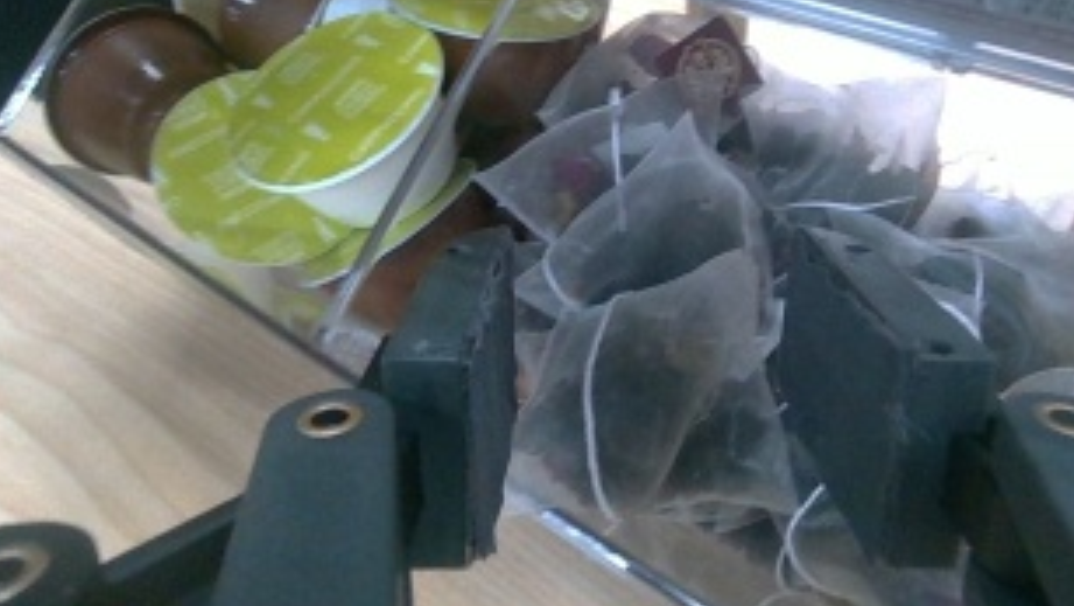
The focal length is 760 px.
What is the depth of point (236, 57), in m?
0.223
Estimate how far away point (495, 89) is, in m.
0.172
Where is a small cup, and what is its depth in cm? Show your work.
Pixel: (141, 54)
Endpoints: (72, 157), (177, 13)
Apparent size = sqrt((177 - 72)^2 + (157 - 13)^2) = 178 px
Real size: about 4.9 cm
Depth = focal length * real size / apparent size = 760 * 4.9 / 178 = 20.9 cm
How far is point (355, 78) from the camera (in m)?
0.171
